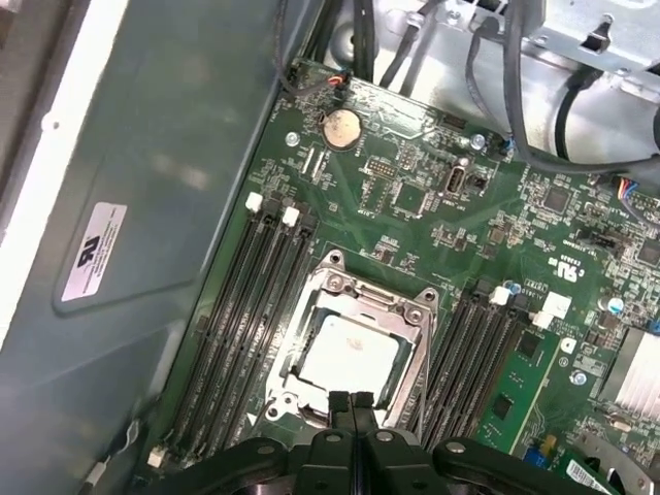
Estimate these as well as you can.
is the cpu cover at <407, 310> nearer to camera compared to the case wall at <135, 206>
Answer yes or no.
no
